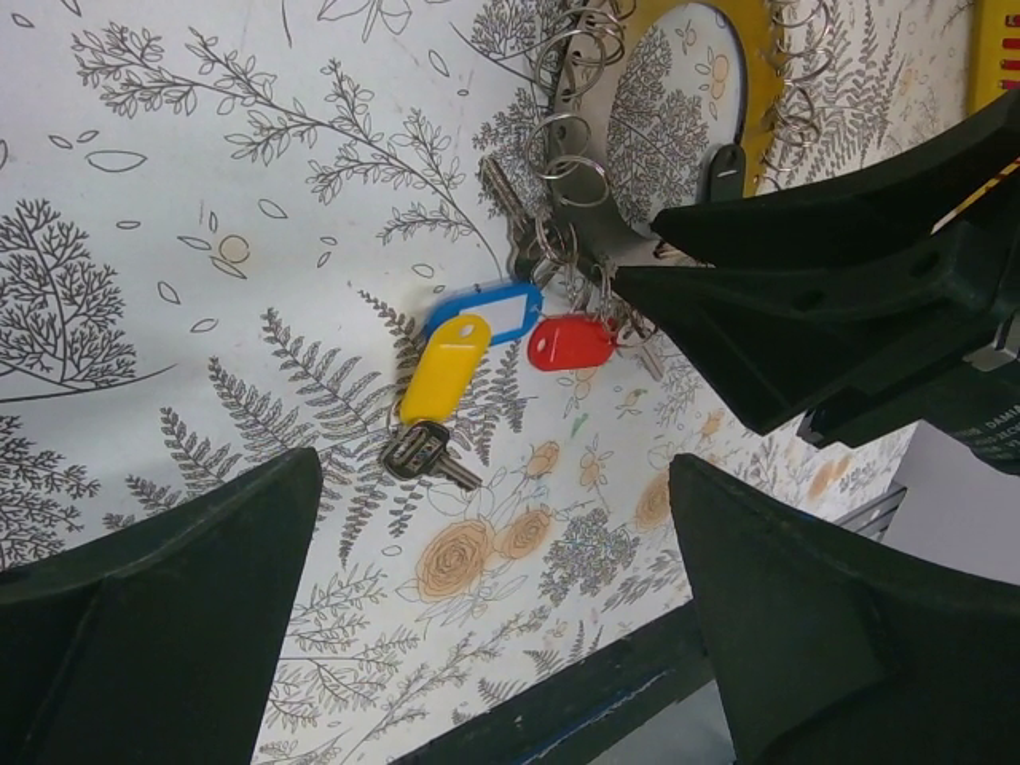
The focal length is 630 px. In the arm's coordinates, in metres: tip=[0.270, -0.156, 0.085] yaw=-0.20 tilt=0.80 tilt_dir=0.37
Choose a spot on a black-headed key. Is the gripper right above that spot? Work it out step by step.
Black-headed key: pixel (416, 455)
Spot straight below the gripper: (351, 368)
Gap right in the image ≈ 0.020 m
Gap up in the image ≈ -0.040 m
Image right, in the arm's axes = (cos(yaw), sin(yaw)) = (cos(-0.20), sin(-0.20)) = (0.980, -0.199)
Image up, in the arm's axes = (-sin(yaw), cos(yaw)) = (0.199, 0.980)
Move = gap right · image right + gap up · image up = 0.020 · (0.980, -0.199) + (-0.040) · (0.199, 0.980) = (0.012, -0.043) m
Goal = tip + move = (0.270, -0.156) + (0.012, -0.043) = (0.282, -0.199) m
Length of the move = √(0.012² + (-0.043)²) = 0.045 m
Lined up (within 0.02 m)? 0.045 ≥ 0.02, so no
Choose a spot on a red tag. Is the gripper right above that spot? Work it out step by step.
Red tag: pixel (576, 341)
Spot straight below the gripper: (351, 368)
Gap right in the image ≈ 0.097 m
Gap up in the image ≈ -0.016 m (measured in the arm's xy plane; from this camera angle, the point appears above the landing spot)
Image right, in the arm's axes = (cos(yaw), sin(yaw)) = (cos(-0.20), sin(-0.20)) = (0.980, -0.199)
Image up, in the arm's axes = (-sin(yaw), cos(yaw)) = (0.199, 0.980)
Move = gap right · image right + gap up · image up = 0.097 · (0.980, -0.199) + (-0.016) · (0.199, 0.980) = (0.092, -0.035) m
Goal = tip + move = (0.270, -0.156) + (0.092, -0.035) = (0.362, -0.191) m
Length of the move = √(0.092² + (-0.035)²) = 0.098 m
Lined up (within 0.02 m)? 0.098 ≥ 0.02, so no
